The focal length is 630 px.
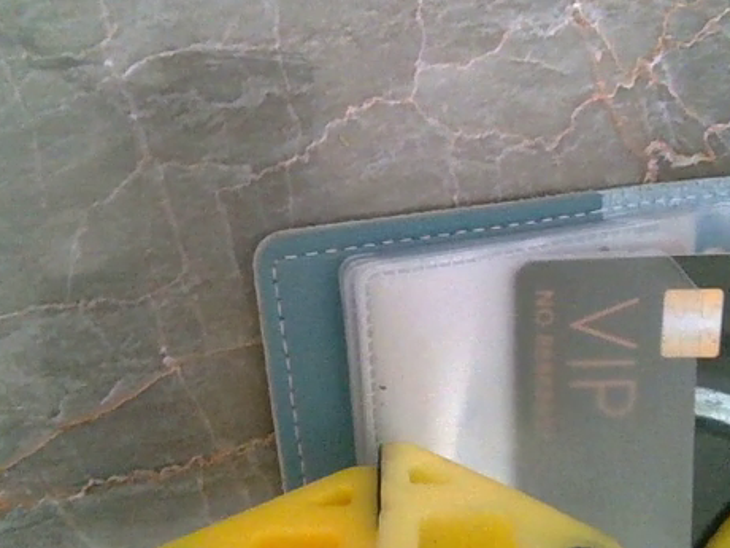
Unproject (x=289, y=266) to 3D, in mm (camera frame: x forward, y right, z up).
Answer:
(97, -12, 1)

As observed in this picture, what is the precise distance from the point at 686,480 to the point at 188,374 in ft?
0.274

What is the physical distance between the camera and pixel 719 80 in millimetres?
109

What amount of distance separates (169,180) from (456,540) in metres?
0.062

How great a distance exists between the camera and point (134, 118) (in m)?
0.088

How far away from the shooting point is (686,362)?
9.9 centimetres

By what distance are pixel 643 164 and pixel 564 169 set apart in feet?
0.051

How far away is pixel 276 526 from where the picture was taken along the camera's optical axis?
73 mm

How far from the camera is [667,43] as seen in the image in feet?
0.344

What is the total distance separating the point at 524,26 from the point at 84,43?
66mm

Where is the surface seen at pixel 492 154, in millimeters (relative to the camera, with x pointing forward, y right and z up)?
(102, 21, 20)

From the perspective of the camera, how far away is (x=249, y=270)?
0.318ft

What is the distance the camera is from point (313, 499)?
3.06 inches

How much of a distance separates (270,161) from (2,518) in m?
0.068

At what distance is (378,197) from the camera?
0.325 ft

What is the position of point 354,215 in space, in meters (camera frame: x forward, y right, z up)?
(0.099, -0.002, 0.009)

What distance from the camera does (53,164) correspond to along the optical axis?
8.7 cm
